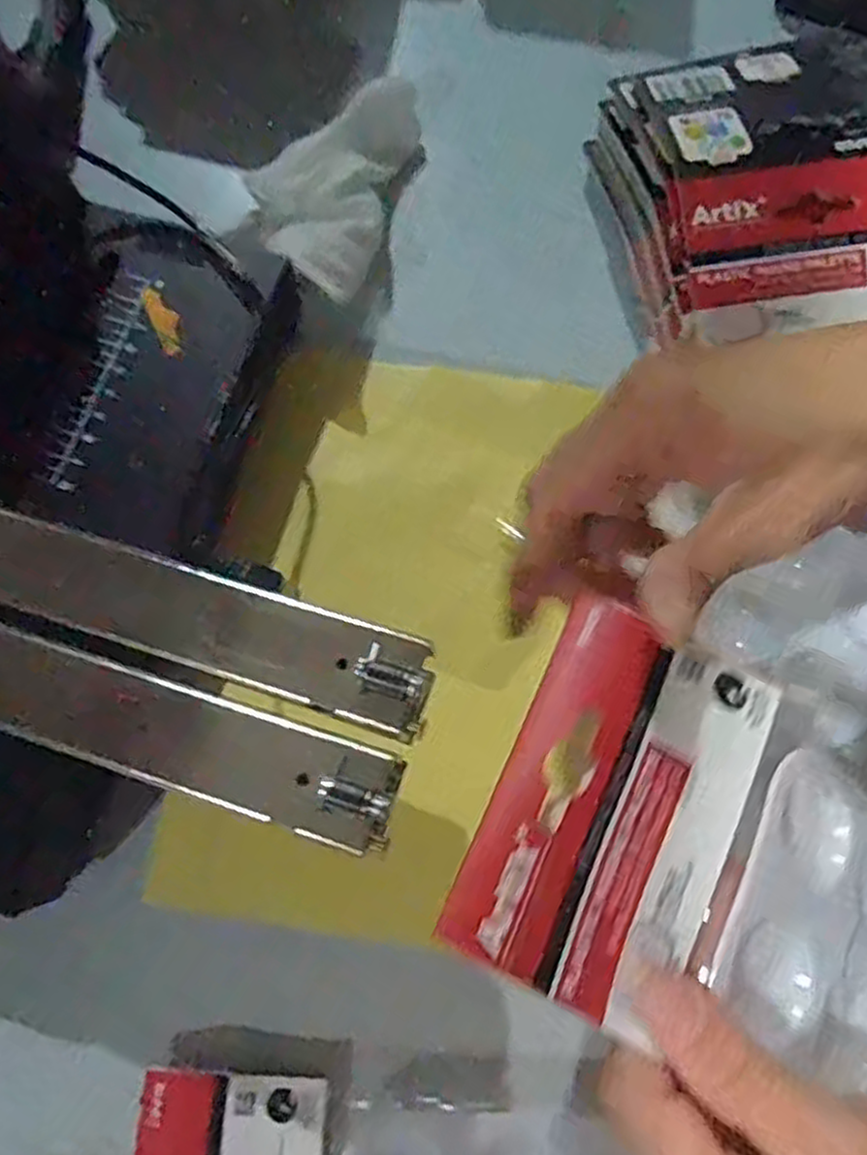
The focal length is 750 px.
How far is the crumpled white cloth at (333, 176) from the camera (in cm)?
34.2
